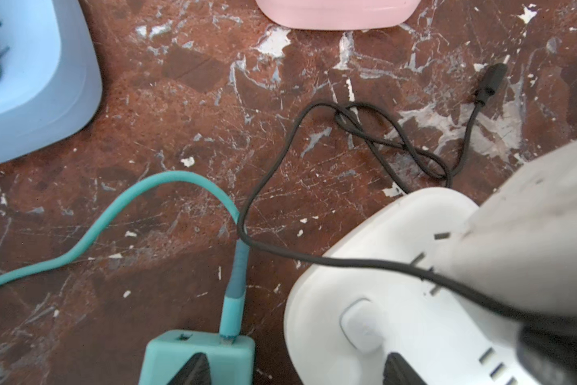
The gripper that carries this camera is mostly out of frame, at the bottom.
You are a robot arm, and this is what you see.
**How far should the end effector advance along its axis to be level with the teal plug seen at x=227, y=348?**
around 1 cm

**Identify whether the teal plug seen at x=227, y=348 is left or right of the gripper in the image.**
left

